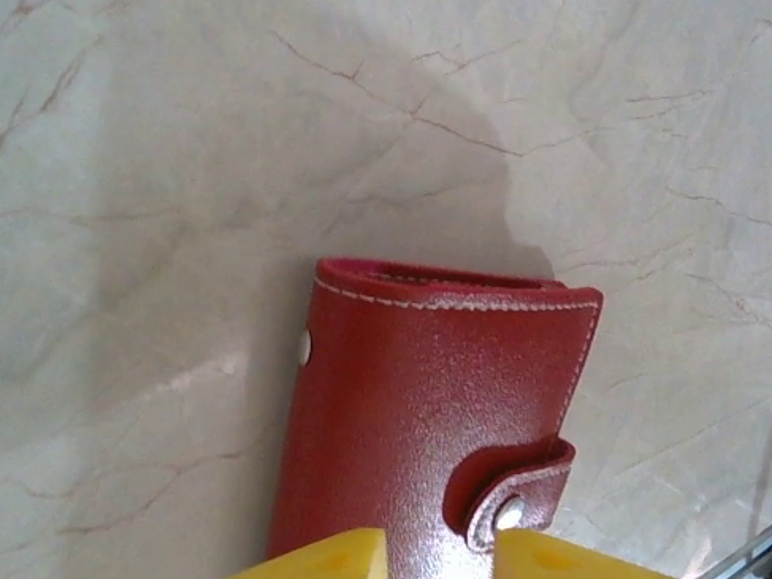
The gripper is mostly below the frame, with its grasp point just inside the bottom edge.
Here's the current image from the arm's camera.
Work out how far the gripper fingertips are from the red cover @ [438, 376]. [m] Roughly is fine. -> 0.04
